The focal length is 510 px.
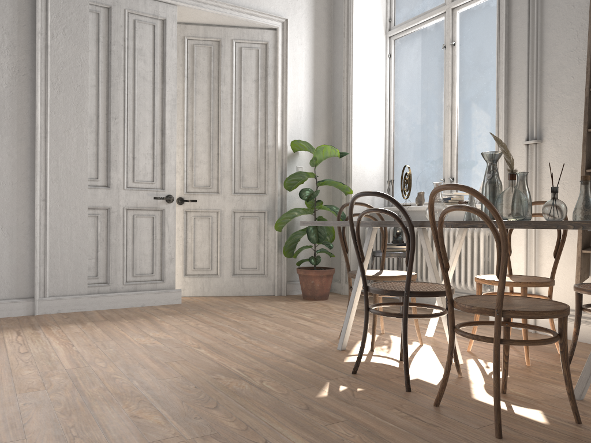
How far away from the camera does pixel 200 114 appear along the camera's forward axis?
5.30m

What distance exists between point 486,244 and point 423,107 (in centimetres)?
178

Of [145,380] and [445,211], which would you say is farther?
[145,380]

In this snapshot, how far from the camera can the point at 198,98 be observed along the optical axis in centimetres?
530

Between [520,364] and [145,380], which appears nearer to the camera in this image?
[145,380]

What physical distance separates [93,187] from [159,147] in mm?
709

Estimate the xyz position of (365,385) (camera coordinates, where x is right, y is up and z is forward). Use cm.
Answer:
(33, -75, 242)

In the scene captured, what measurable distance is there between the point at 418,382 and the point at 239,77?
3.88 m

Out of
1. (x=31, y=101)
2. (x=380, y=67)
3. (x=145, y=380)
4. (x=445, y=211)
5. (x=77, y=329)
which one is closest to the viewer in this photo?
(x=445, y=211)

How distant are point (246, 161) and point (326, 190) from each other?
98 centimetres

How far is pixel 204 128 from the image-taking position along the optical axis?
5307 mm

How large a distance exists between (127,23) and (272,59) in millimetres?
1489

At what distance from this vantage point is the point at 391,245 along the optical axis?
449 cm

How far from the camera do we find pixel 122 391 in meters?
2.31

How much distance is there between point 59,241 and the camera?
4.29m

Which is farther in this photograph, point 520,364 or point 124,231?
point 124,231

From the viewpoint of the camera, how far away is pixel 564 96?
3.48 metres

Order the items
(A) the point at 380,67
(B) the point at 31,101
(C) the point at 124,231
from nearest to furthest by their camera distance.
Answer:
(B) the point at 31,101, (C) the point at 124,231, (A) the point at 380,67

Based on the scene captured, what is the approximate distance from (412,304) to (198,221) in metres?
3.06

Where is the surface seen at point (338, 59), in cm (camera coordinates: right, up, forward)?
(48, 184, 567)

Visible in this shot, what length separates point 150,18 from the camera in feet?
15.5

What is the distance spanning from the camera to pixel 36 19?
4.15m

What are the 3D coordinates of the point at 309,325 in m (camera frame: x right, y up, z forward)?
(0.10, -0.75, 3.83)
